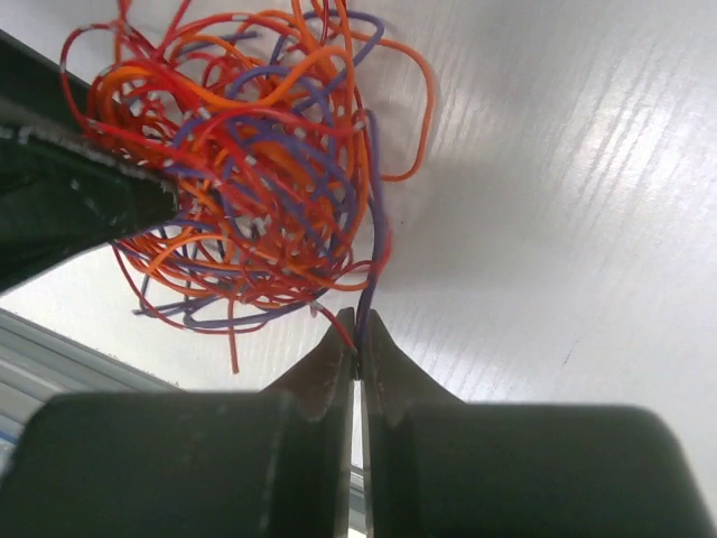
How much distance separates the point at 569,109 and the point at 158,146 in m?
0.12

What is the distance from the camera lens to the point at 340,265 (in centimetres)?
15.5

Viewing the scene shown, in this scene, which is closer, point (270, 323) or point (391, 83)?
point (391, 83)

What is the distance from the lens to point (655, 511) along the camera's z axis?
0.093 feet

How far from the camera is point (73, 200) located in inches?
4.49

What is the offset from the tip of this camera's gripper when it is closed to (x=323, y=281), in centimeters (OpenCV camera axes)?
(-1.2, -1.3, 0.4)

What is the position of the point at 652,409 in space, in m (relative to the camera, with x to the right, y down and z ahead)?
(0.108, 0.053, 0.159)

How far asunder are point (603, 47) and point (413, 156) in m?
0.06

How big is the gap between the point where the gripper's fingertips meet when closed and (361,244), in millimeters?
30

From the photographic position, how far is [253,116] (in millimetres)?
129

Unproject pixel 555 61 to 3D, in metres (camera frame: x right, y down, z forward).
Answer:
(0.059, -0.063, 0.132)

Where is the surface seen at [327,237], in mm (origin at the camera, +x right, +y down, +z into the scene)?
(-11, -11, 149)

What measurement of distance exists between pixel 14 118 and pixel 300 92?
2.94 inches

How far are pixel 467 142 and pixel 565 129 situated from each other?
3.0cm

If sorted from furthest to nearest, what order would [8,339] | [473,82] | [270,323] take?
[8,339], [270,323], [473,82]

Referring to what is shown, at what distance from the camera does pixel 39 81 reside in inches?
4.15

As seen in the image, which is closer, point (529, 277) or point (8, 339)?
point (529, 277)

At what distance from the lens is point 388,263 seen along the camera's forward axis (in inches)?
6.56

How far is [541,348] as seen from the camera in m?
0.16

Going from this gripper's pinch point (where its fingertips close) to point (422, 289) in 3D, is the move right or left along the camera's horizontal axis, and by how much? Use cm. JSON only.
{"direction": "right", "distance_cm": 2.5}

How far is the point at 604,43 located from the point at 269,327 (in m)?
0.16

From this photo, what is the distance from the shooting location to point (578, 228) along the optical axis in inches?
5.71

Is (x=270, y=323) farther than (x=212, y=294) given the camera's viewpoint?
Yes

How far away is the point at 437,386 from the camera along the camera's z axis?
0.09 meters

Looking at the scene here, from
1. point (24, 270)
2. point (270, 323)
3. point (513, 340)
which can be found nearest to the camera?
point (24, 270)

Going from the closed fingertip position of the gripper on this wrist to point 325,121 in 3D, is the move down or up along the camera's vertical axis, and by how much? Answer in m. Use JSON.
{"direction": "up", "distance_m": 0.062}

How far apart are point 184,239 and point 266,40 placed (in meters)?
0.07
